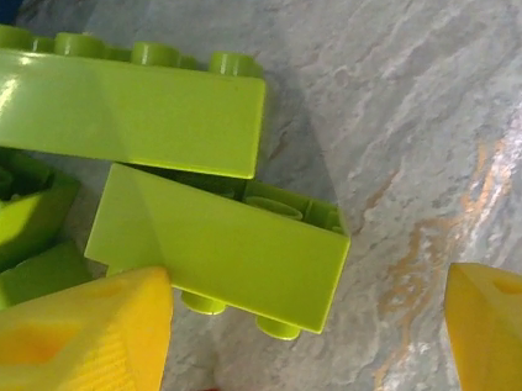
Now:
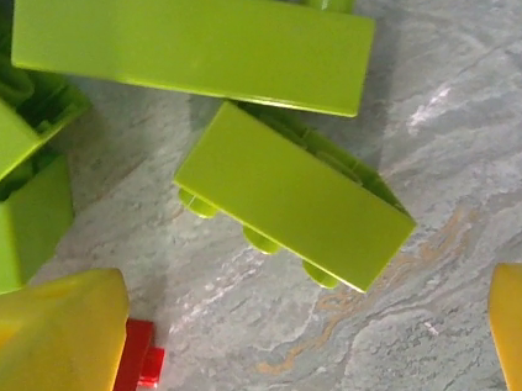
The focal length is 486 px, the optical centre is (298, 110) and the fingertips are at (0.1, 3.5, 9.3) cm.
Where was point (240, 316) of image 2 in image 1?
[303, 350]
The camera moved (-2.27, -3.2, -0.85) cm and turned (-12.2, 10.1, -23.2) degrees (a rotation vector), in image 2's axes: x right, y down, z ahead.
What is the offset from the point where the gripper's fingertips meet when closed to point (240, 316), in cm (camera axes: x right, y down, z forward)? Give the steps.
Match in image 1: (303, 350)
Lens distortion: small
With the camera's turn undone = (303, 350) rotated by (12.2, -10.1, 23.2) degrees = (150, 206)
Disparity in y = 206 - 316 = -110 px
Pixels from centre = 206 - 110 = 96 px
Depth = (focal length × move down - pixels from centre × move ahead) / disparity = (486 × (-3.2) - 96 × (-0.85)) / (-110) = (-1555.2 - (-81.6)) / (-110) = -1473.6 / (-110) = 13.4 cm
Right of the camera = (x - centre x) × depth / focal length = (240 - 298) × 13.4 / 486 = -1.6 cm
Down from the camera = (y - centre y) × depth / focal length = (316 - 110) × 13.4 / 486 = 5.7 cm
From the fingertips = (right, down, depth) - fingertips = (-1.6, 5.7, 13.4) - (0.1, 3.5, 9.3) = (-1.7, 2.2, 4.1) cm
Between the fingers? no
